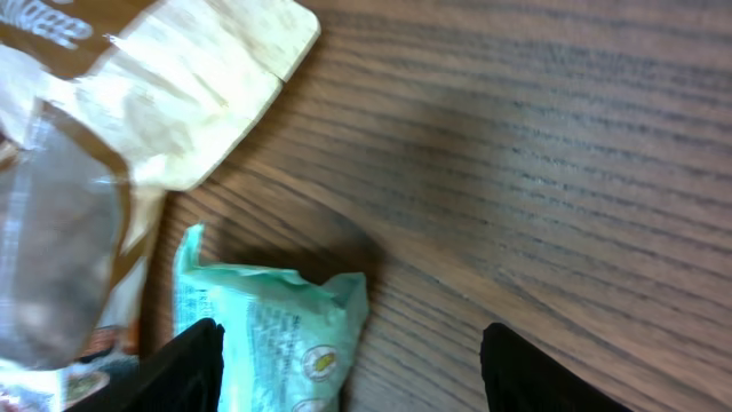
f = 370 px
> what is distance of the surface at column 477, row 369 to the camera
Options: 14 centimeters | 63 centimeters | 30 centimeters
14 centimeters
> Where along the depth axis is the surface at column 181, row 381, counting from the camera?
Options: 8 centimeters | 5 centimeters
8 centimeters
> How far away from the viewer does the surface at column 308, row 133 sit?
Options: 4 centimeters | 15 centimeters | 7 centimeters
15 centimeters
